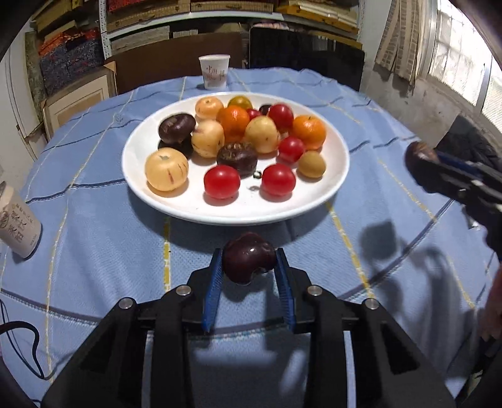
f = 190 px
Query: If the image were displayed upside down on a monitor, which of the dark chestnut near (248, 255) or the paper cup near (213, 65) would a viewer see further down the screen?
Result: The paper cup.
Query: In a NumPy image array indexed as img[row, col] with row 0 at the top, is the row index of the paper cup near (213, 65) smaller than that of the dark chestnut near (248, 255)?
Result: Yes.
